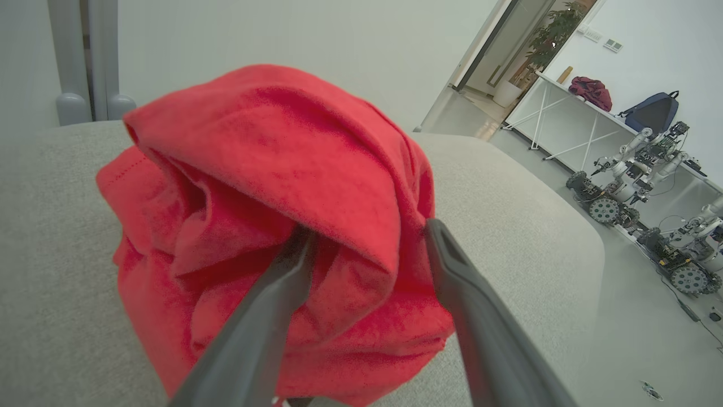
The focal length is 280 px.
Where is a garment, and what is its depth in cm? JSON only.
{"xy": [586, 86], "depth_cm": 288.3}
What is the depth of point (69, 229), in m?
0.187
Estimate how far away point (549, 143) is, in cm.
335.1
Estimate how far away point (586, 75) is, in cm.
303.8
